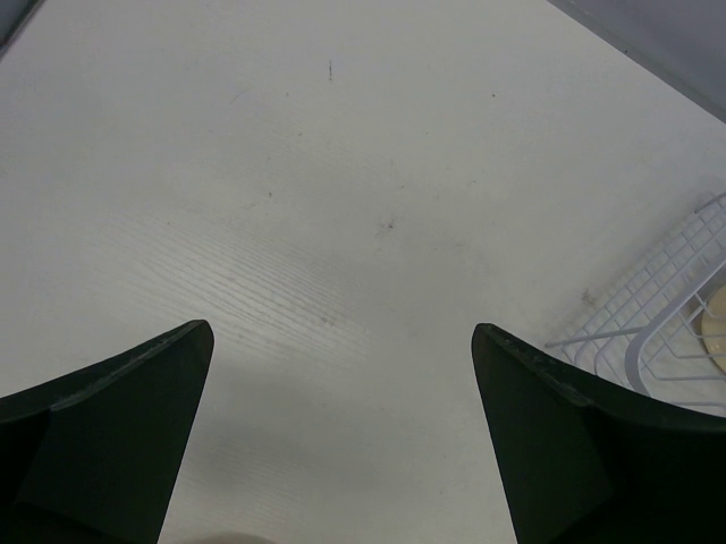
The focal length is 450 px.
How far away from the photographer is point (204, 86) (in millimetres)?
324

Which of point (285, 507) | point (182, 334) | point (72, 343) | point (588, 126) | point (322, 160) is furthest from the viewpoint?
point (588, 126)

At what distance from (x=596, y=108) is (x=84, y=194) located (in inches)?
17.44

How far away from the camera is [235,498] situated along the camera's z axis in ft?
0.956

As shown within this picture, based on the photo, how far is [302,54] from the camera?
347 mm

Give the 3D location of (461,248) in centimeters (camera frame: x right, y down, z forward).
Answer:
(8.4, -2.5, 36.2)

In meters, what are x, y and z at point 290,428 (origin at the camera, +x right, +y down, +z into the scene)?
(-0.047, 0.104, 0.307)

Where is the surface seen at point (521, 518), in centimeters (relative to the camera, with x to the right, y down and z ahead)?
(4.0, 5.9, 10.7)

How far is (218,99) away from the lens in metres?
0.325

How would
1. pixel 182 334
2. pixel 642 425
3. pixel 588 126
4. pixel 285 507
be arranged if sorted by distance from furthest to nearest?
pixel 588 126 > pixel 285 507 > pixel 182 334 > pixel 642 425

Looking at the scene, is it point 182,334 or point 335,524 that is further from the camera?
point 335,524

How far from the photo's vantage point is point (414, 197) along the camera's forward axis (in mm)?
357

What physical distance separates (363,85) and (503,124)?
0.423ft

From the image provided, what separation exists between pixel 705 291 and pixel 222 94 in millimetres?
473

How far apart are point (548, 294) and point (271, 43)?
305mm

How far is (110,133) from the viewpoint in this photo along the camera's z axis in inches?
11.89

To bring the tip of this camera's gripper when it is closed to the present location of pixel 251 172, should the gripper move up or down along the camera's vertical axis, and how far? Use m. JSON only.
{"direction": "up", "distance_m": 0.095}

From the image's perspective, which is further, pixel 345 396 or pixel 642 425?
pixel 345 396

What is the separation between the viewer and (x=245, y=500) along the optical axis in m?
0.293

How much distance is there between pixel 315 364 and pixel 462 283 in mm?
134

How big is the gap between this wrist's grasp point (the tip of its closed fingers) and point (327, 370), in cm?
17.7

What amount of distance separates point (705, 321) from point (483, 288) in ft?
0.789

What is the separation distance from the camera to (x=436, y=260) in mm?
354

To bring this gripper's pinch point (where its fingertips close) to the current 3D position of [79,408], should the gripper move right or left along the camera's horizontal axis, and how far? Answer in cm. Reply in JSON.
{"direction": "left", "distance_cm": 4.5}

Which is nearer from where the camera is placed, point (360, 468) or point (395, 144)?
point (360, 468)

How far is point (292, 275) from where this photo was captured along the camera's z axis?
322 mm

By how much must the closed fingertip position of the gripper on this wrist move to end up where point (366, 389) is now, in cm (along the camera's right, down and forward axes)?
(1.2, 6.4, 17.6)
